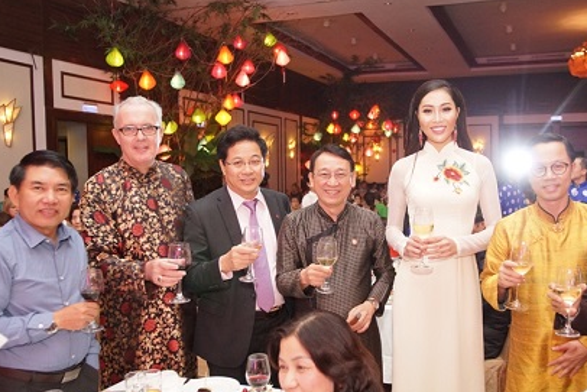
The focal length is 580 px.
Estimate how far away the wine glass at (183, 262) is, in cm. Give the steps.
Endpoints: (178, 241), (178, 305)
Physical size ≈ 19.9 cm
Size in pixels = 305 - 241 = 64 px
Depth = focal length * physical size / size in pixels = 580 * 19.9 / 64 = 180.3 cm
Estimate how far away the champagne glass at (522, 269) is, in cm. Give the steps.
Endpoints: (522, 240), (515, 310)
Physical size ≈ 20.4 cm
Size in pixels = sqrt((522 - 515)^2 + (310 - 240)^2) = 70 px
Depth = focal length * physical size / size in pixels = 580 * 20.4 / 70 = 169.0 cm
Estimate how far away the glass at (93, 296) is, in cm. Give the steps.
Endpoints: (91, 265), (91, 332)
Physical size ≈ 20.4 cm
Size in pixels = 332 - 265 = 67 px
Depth = focal length * physical size / size in pixels = 580 * 20.4 / 67 = 176.6 cm
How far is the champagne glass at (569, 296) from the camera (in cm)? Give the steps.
Endpoints: (567, 267), (564, 337)
Physical size ≈ 19.6 cm
Size in pixels = sqrt((567 - 564)^2 + (337 - 267)^2) = 70 px
Depth = focal length * physical size / size in pixels = 580 * 19.6 / 70 = 162.4 cm
